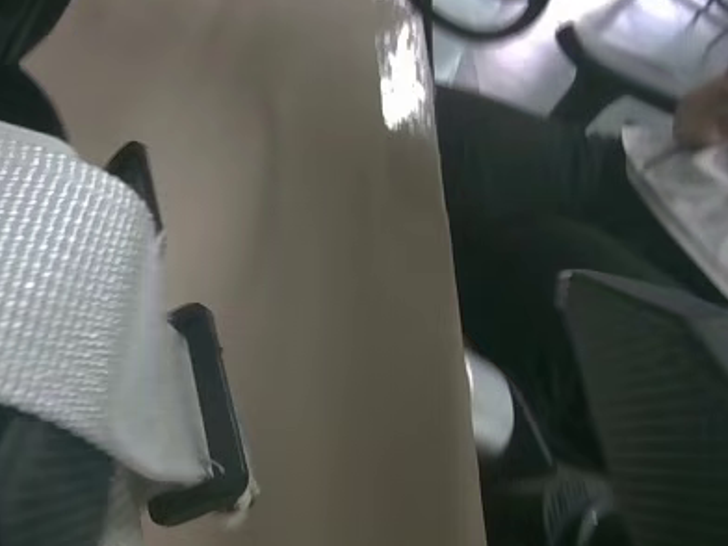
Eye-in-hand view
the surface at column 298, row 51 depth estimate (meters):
0.28
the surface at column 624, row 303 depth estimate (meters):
0.09
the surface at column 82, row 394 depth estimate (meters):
0.07
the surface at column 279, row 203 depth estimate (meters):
0.23
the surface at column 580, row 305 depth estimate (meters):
0.10
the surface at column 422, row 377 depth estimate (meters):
0.22
